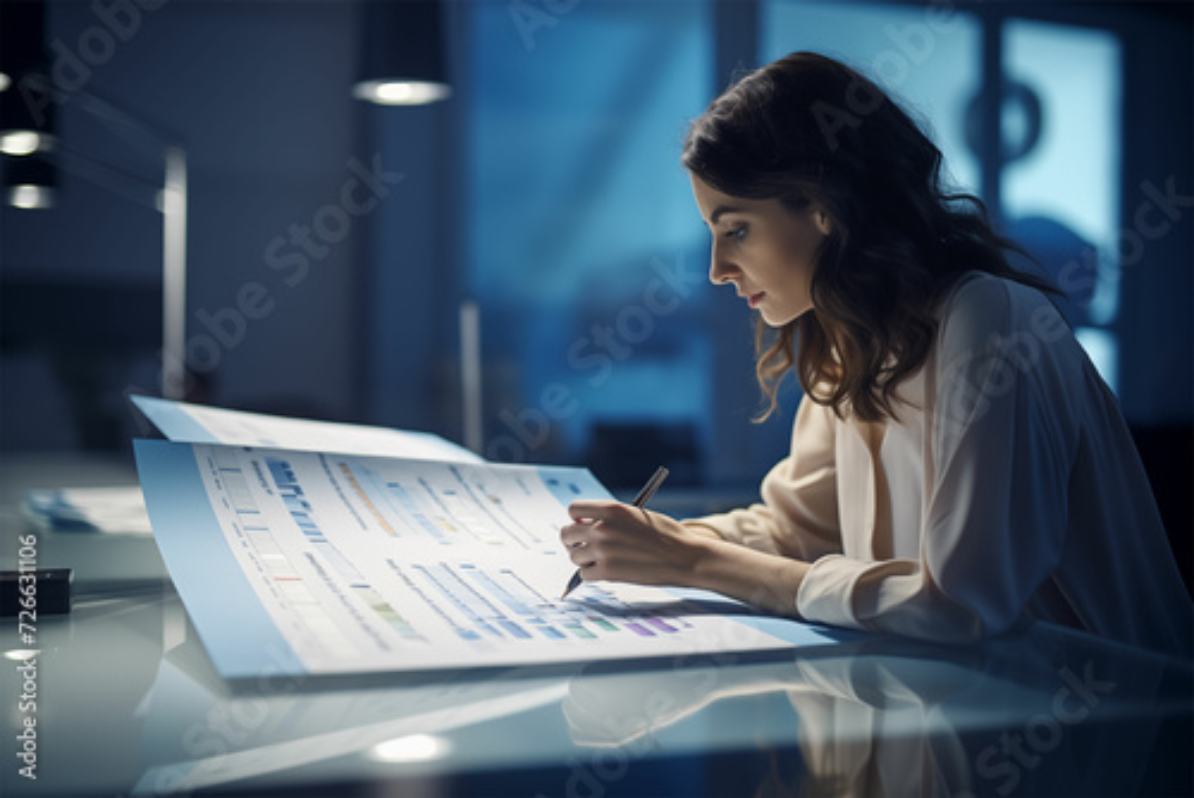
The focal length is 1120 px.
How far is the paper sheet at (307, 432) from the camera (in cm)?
111.7
